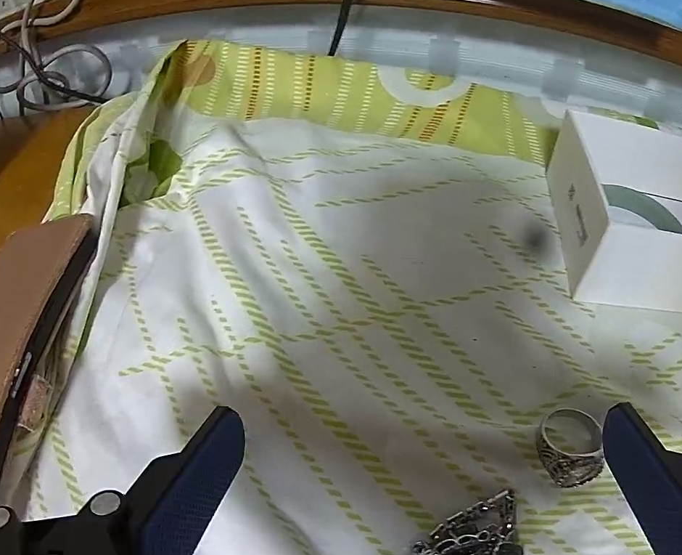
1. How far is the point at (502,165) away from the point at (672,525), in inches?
8.5
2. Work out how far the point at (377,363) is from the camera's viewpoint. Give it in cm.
16.1
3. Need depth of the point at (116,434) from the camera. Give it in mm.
148
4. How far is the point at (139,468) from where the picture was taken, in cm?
13.9
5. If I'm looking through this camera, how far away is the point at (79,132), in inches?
9.5
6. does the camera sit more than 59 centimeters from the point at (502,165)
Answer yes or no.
No.
